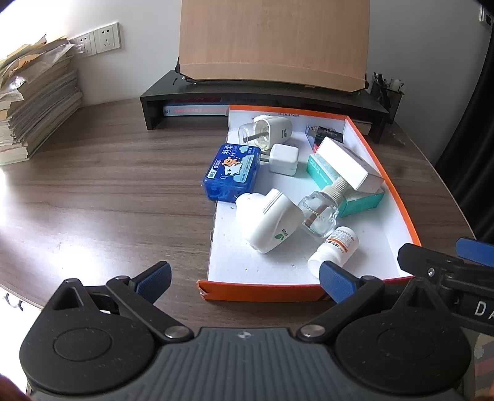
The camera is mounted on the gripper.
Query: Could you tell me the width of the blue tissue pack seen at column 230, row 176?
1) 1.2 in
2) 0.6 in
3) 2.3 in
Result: 3
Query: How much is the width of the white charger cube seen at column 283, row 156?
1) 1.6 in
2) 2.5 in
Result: 1
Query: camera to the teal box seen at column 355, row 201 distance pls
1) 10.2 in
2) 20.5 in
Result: 1
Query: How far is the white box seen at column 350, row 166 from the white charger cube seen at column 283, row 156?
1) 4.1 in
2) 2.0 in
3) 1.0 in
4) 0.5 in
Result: 1
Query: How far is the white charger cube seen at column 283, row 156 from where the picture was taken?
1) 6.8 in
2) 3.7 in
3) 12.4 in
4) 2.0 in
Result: 3
